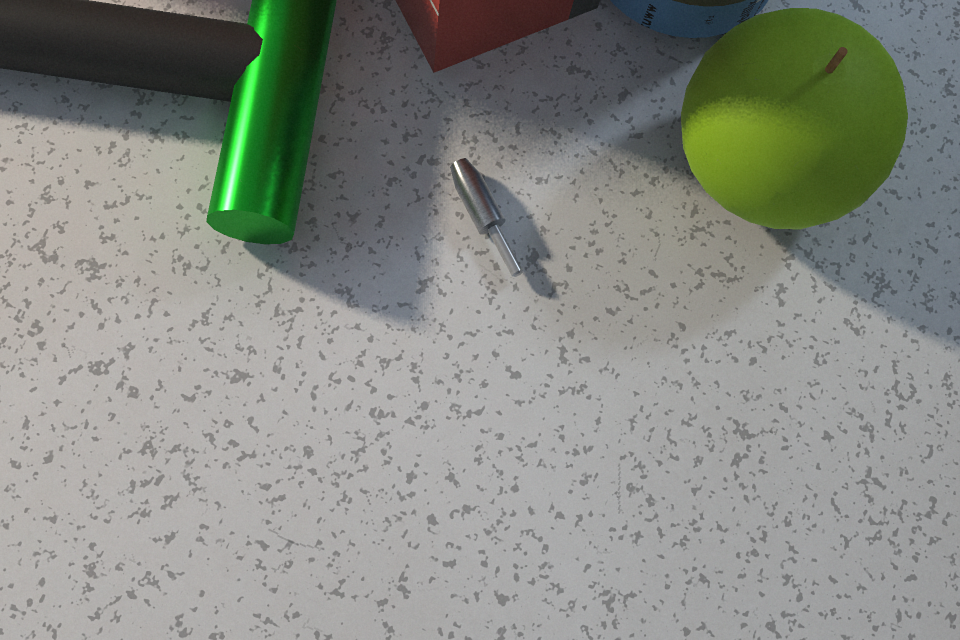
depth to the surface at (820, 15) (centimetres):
32.9
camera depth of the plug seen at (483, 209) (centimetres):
35.4
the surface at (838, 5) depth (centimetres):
39.8
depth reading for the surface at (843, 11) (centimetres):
39.7
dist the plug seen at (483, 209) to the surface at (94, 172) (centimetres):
12.5
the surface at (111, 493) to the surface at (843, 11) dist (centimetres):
29.4
